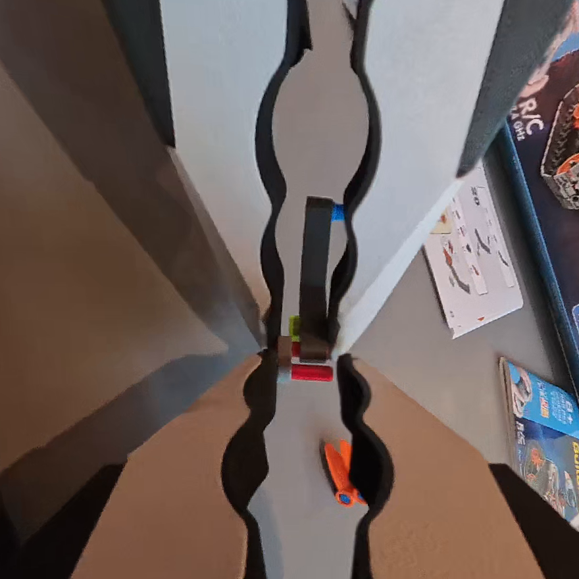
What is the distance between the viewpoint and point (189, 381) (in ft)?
0.501

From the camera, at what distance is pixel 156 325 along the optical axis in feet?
0.501

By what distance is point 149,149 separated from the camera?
17.6 centimetres

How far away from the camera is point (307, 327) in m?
0.155

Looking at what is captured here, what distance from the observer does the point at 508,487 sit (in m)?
0.082

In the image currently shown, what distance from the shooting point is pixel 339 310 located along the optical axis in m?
0.143

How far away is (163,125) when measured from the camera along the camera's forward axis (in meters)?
0.127

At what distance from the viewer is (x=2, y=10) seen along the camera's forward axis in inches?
6.20

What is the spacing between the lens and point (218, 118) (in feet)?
0.408
